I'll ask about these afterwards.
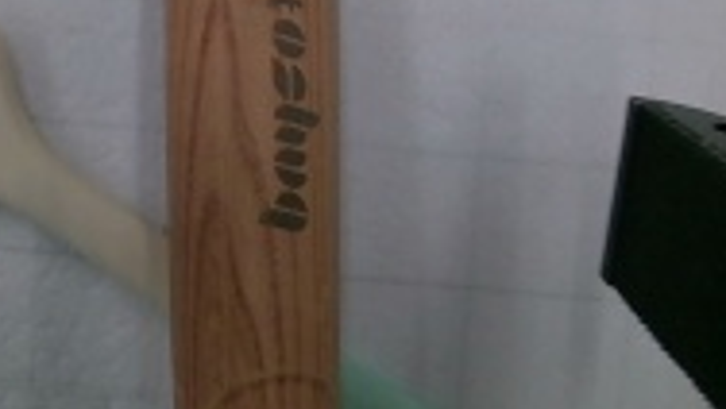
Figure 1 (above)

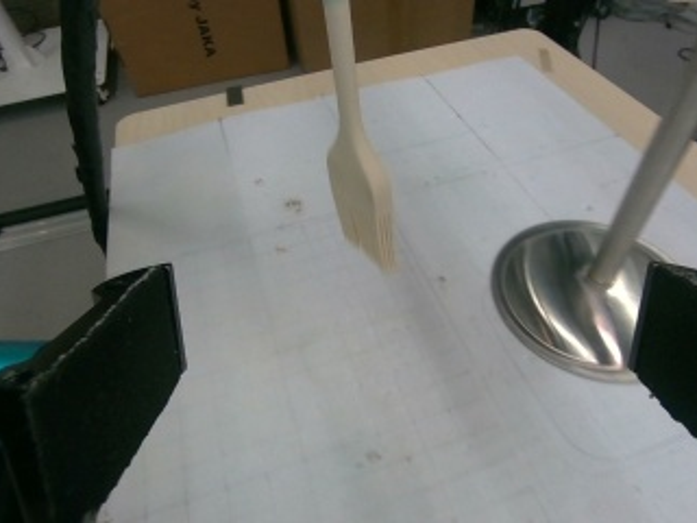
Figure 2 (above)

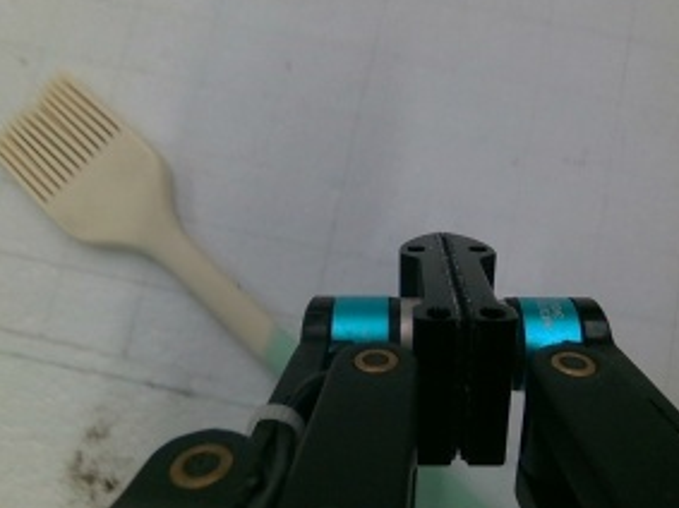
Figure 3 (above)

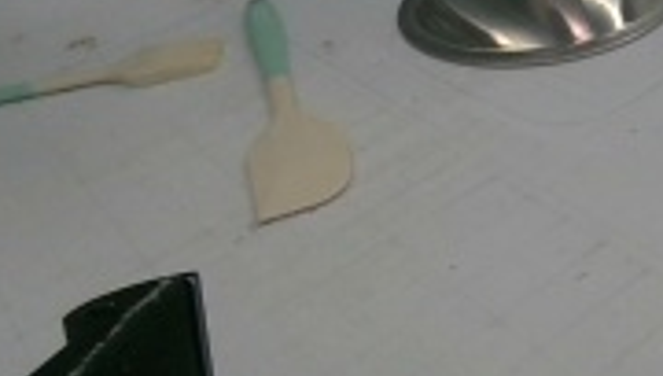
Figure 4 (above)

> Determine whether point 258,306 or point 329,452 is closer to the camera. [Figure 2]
point 329,452
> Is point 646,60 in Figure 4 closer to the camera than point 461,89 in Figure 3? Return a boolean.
false
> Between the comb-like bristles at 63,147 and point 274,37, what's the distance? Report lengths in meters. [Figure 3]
0.066
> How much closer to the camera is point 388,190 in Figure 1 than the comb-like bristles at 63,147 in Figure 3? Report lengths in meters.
0.025
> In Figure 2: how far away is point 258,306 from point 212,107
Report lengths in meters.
0.338
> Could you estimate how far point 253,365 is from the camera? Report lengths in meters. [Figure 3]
0.141
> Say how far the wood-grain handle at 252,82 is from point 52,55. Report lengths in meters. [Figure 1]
0.037
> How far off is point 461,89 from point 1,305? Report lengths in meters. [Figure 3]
0.140
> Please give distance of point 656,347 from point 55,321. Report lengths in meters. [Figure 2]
1.317
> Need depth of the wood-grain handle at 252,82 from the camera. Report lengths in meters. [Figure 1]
0.099
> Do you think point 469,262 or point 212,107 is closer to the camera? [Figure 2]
point 469,262
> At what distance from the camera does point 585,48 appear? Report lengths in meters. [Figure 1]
0.129
